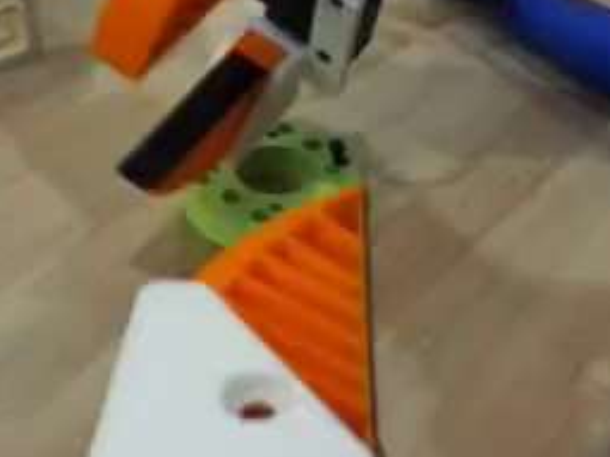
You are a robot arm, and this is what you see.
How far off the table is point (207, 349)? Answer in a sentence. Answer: Its height is 8 in.
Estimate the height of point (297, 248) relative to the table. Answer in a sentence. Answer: Its height is 8 in.
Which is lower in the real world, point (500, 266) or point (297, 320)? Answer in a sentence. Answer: Point (500, 266) is lower.
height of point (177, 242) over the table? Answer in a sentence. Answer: It's 0 in up.
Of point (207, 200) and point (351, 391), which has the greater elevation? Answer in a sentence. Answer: Point (351, 391) is higher.
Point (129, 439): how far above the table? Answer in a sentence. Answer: It's 8 in up.
